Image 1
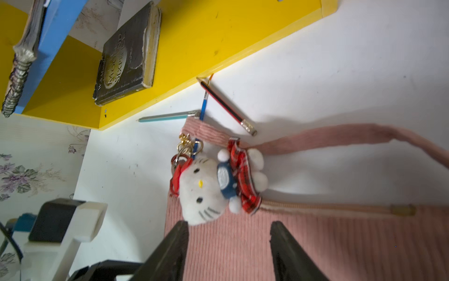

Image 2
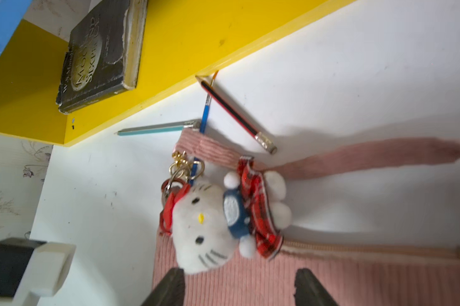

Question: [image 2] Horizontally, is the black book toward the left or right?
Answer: left

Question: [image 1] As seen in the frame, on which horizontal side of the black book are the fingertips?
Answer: right

